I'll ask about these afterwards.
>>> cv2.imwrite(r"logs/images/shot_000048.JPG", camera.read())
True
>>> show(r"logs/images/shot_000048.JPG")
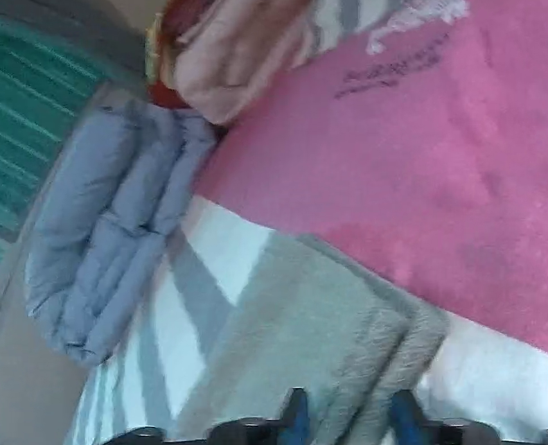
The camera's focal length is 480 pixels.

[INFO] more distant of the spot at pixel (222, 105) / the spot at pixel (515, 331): The spot at pixel (222, 105)
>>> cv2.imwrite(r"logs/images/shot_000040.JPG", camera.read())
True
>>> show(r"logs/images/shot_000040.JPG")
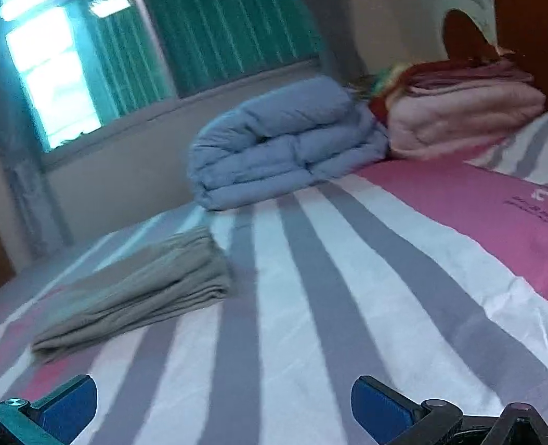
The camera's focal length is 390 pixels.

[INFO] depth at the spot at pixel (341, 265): 45.9 centimeters
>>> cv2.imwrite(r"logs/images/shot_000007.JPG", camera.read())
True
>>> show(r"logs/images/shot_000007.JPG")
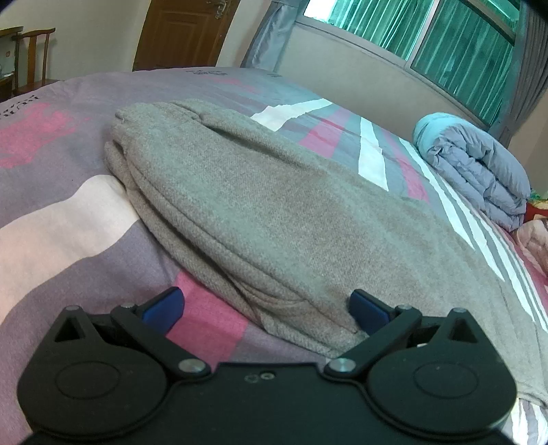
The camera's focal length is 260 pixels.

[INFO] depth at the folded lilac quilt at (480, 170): 67.5 centimeters
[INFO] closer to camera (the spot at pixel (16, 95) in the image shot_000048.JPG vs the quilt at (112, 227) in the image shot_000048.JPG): The quilt at (112, 227) in the image shot_000048.JPG
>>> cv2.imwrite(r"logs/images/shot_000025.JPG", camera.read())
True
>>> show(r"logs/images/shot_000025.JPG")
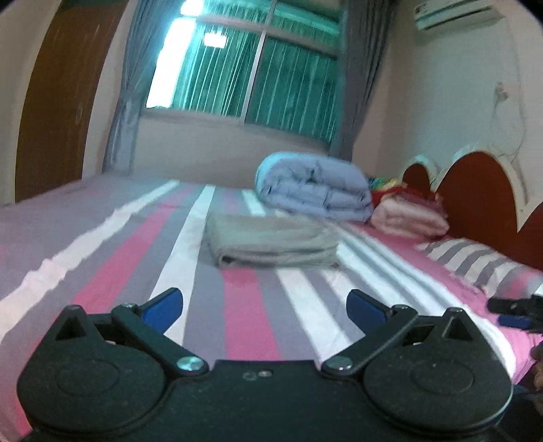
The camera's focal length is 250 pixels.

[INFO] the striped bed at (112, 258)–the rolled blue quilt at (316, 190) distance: 88.7 centimeters
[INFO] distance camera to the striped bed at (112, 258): 37.3 centimeters
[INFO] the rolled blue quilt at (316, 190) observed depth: 108.8 centimeters
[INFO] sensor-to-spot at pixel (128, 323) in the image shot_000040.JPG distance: 45.3 centimeters
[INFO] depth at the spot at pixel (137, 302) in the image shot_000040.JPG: 46.6 centimeters
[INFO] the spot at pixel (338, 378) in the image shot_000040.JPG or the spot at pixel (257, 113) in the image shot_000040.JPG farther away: The spot at pixel (257, 113) in the image shot_000040.JPG
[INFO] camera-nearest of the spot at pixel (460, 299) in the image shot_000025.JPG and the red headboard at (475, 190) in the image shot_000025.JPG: The spot at pixel (460, 299) in the image shot_000025.JPG
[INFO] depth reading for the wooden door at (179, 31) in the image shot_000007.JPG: 137.3 centimeters
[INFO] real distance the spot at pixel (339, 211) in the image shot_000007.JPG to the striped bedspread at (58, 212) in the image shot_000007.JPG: 20.4 centimeters
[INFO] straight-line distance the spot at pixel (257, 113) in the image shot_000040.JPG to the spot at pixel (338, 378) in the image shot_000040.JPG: 82.1 centimeters
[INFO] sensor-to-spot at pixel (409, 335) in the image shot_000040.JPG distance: 29.4 centimeters
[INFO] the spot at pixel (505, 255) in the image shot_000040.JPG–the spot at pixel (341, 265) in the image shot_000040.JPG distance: 19.5 centimeters
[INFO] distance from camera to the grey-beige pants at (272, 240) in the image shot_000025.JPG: 50.6 centimeters
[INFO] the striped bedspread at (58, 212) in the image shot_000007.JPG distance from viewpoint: 12.4 centimeters
